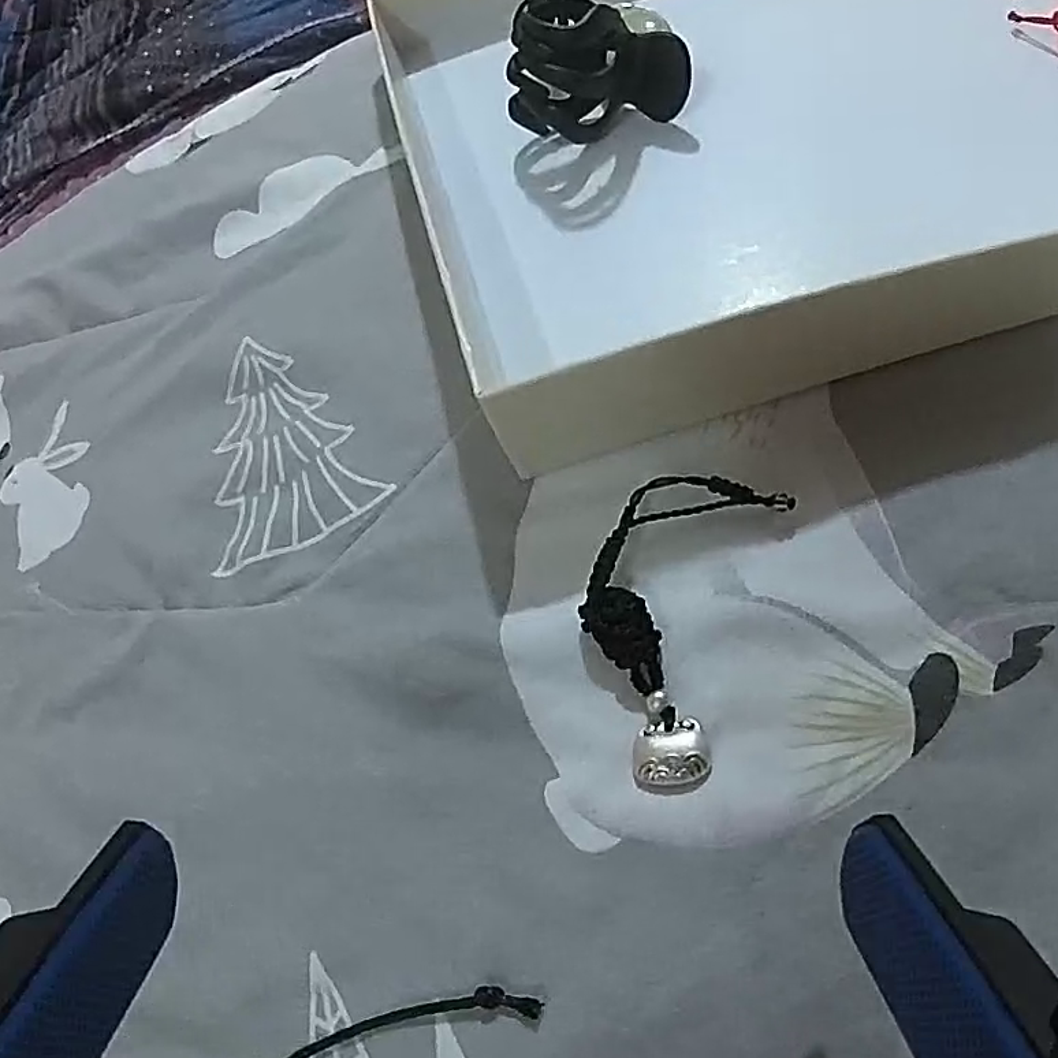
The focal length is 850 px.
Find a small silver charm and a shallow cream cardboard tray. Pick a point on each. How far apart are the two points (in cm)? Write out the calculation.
Small silver charm: pixel (674, 759), depth ≈ 16.3 cm
Shallow cream cardboard tray: pixel (886, 172), depth ≈ 20.7 cm
Gap in the image plane ≈ 17.5 cm
Depth gap = 20.7 - 16.3 = 4.4 cm
Total distance = √(gap in the image plane² + depth gap²) = √(17.5² + 4.4²) = 18.0 cm
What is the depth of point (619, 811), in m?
0.162
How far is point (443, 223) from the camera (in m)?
0.221
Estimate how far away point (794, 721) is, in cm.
15.9
